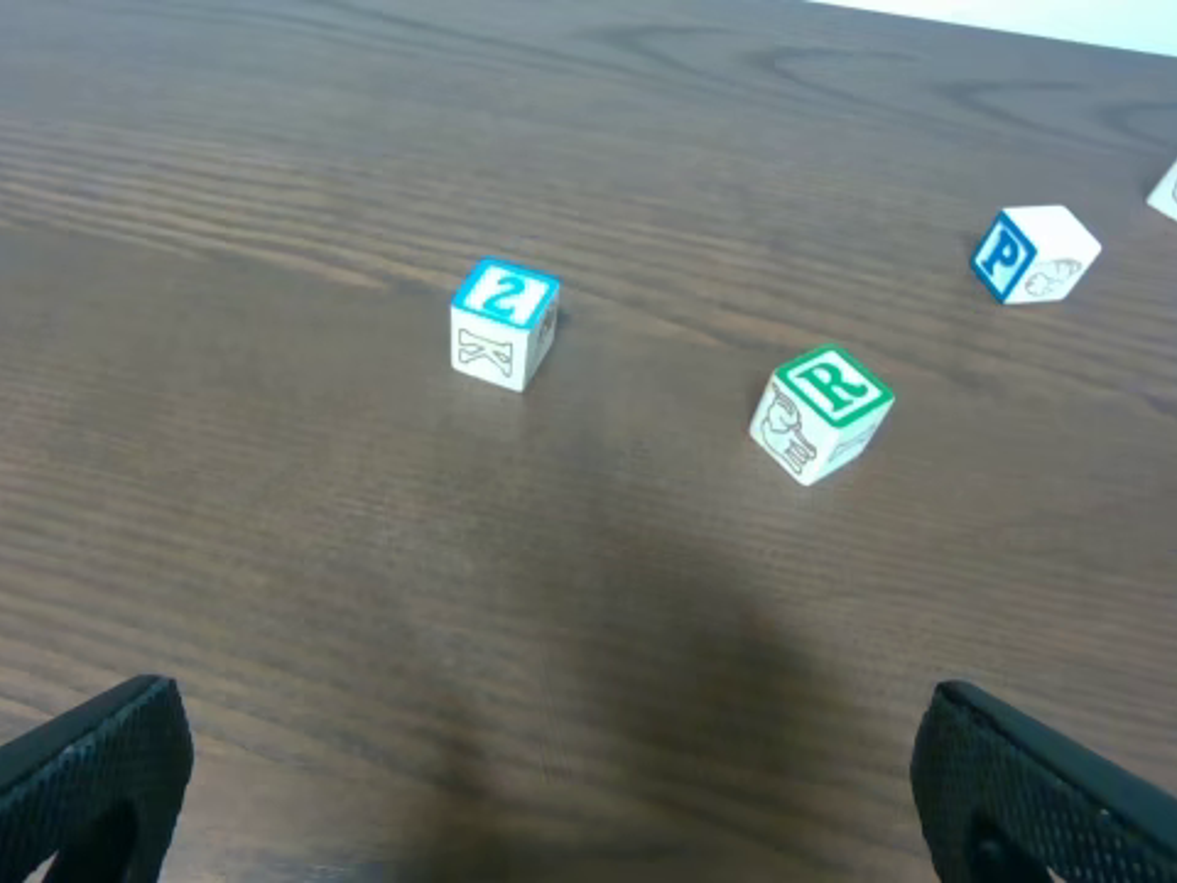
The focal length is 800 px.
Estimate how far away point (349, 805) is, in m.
0.194
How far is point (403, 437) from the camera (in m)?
0.266
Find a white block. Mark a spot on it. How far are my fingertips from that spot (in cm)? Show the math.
Where the fingertips would meet: pixel (538, 725), depth ≈ 9.5 cm
White block: pixel (508, 295), depth ≈ 26.5 cm
Forward = object depth − fingertip depth = 26.5 − 9.5 = 17.0 cm
Right of the fingertips ≈ -1.2 cm
Down from the fingertips ≈ -8.3 cm
Distance = √(forward² + right² + down²) = √(17.0² + (-1.2)² + (-8.3)²) = 19.0 cm
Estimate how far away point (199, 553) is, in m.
0.234
